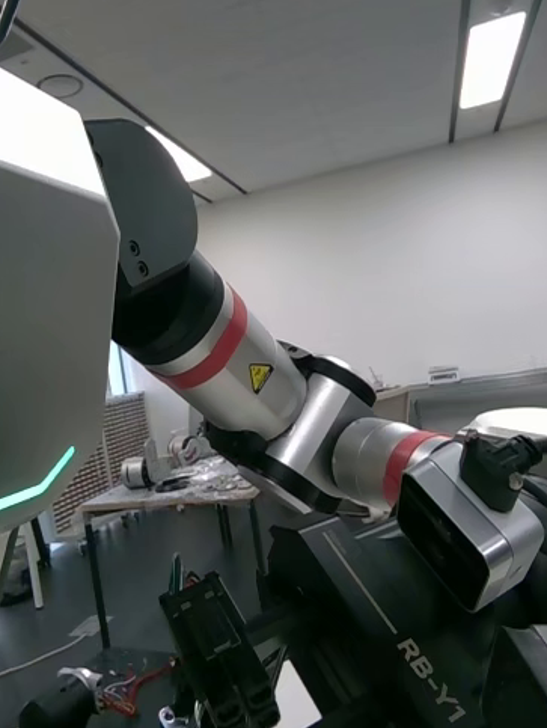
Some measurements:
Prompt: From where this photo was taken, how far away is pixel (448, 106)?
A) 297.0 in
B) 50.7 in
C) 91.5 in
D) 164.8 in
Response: D)

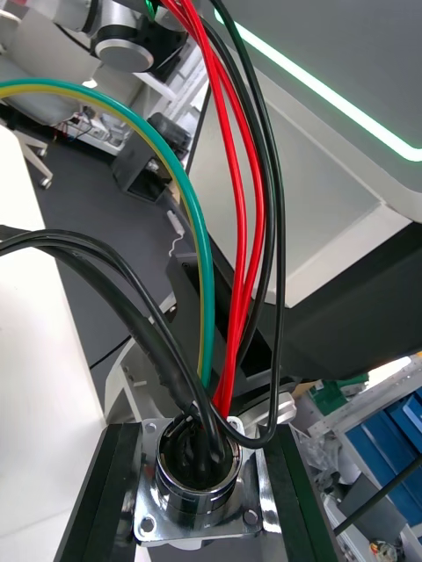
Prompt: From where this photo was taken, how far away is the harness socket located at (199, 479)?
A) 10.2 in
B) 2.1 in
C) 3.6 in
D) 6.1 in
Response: C)

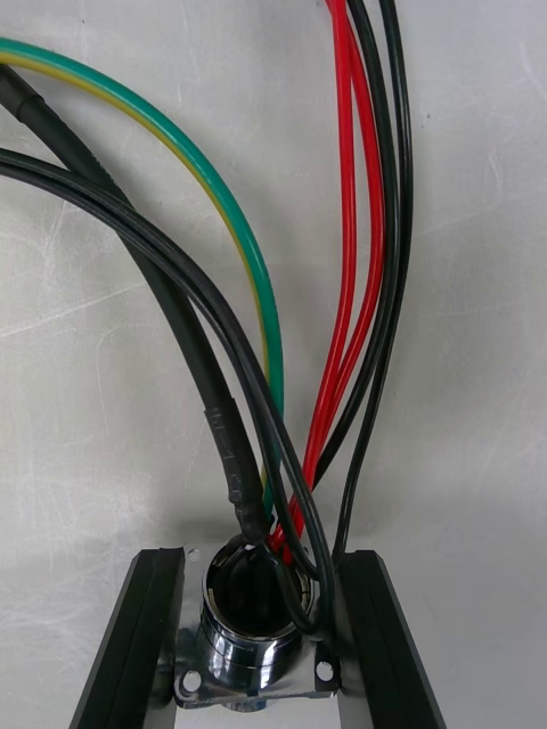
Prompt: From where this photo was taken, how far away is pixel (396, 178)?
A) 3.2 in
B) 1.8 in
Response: A)

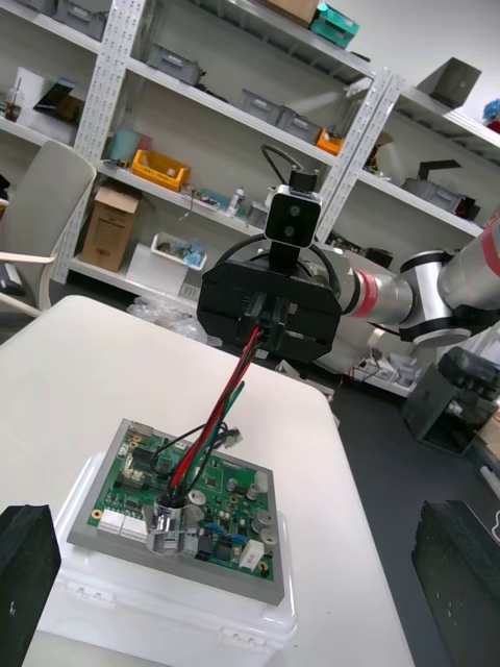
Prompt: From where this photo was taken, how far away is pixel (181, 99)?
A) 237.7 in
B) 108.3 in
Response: B)

